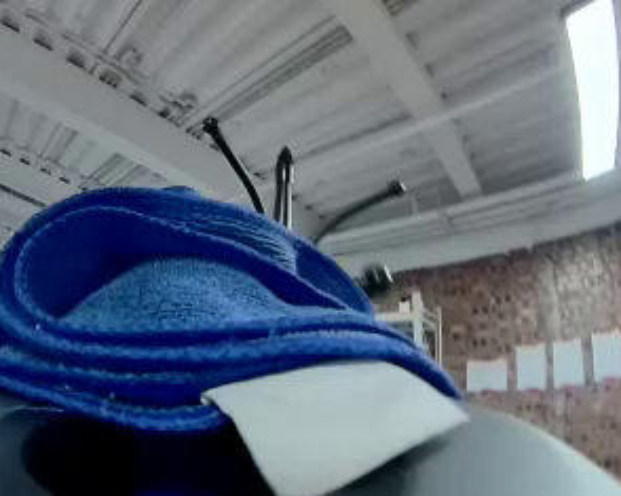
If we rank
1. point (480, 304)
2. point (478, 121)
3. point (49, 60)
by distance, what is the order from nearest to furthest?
point (49, 60), point (478, 121), point (480, 304)

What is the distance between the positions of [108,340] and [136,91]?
2.067 m

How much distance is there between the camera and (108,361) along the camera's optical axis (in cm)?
6.3

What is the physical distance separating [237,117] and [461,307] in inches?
83.13

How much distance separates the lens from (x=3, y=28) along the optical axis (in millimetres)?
928

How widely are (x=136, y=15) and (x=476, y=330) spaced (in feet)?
9.522

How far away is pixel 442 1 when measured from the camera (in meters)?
1.196

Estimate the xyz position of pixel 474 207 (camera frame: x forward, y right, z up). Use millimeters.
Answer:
(2206, 1123, 242)

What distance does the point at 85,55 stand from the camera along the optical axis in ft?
4.194

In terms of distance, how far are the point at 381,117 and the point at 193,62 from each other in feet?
3.837

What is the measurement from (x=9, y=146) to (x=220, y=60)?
2.360m

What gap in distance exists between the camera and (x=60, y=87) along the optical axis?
1.246 meters

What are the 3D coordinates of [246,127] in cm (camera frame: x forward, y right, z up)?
(197.5, -39.5, 78.9)

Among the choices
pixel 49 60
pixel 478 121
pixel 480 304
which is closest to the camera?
pixel 49 60

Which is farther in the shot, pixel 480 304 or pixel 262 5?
pixel 480 304

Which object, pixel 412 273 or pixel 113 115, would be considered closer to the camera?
pixel 113 115

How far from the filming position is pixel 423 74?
4.557 feet

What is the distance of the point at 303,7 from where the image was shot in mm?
1216

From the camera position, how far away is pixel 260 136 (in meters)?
2.071

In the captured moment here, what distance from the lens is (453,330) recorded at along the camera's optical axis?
8.057 ft

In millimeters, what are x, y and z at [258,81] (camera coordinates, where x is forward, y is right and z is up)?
(1618, -247, 924)

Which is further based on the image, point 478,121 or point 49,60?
point 478,121

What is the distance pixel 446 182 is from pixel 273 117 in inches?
59.38
